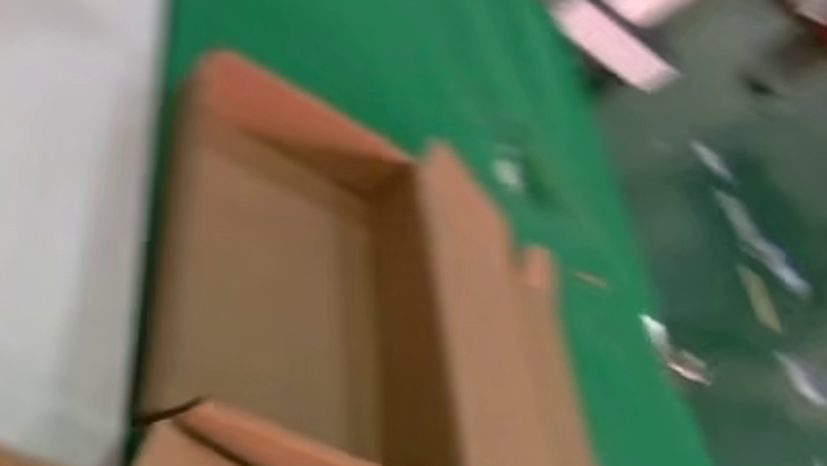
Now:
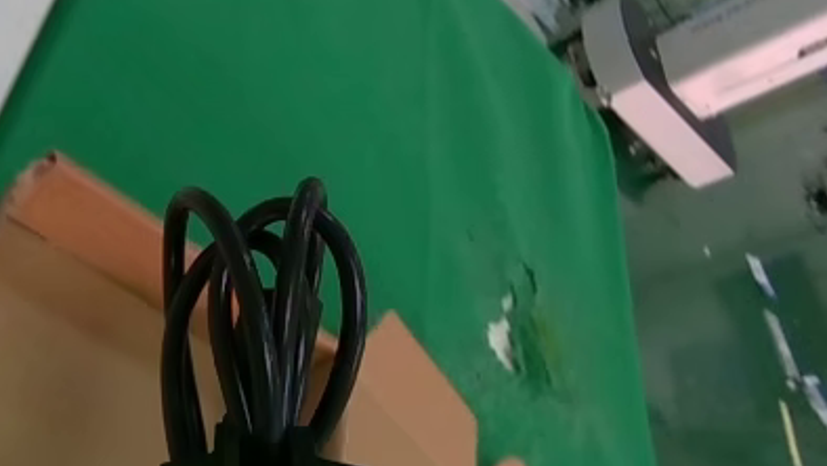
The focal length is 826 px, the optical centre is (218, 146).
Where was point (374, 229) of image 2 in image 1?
[407, 100]
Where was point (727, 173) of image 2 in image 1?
[672, 74]
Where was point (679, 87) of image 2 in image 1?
[615, 1]
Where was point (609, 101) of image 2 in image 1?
[554, 22]
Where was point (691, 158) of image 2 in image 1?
[637, 63]
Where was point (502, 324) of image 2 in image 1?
[509, 163]
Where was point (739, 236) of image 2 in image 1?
[686, 129]
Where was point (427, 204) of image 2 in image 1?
[439, 82]
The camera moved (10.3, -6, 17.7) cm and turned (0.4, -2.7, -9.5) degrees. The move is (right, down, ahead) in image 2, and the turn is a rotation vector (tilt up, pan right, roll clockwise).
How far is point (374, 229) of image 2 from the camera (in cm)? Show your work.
Same point in image 1: (407, 100)
Lens distortion: small
With the camera's turn undone = (407, 100) rotated by (-0.4, 2.7, 9.5) degrees = (453, 141)
Disparity in y = 141 - 229 = -88 px
Pixels from centre = 141 - 146 = -5 px
Depth = (focal length · move down - pixels from centre · move ahead) / disparity = (826 · (-6) - (-5) · 17.7) / (-88) = (-4956 - (-88.5)) / (-88) = -4867.5 / (-88) = 55.3 cm
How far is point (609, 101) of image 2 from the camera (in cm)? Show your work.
Same point in image 1: (554, 22)
Lens distortion: small
With the camera's turn undone = (554, 22) rotated by (-0.4, 2.7, 9.5) degrees = (616, 87)
Disparity in y = 87 - 101 = -14 px
Pixels from centre = 87 - 146 = -59 px
Depth = (focal length · move down - pixels from centre · move ahead) / disparity = (826 · (-6) - (-59) · 17.7) / (-14) = (-4956 - (-1044.3)) / (-14) = -3911.7 / (-14) = 279.4 cm
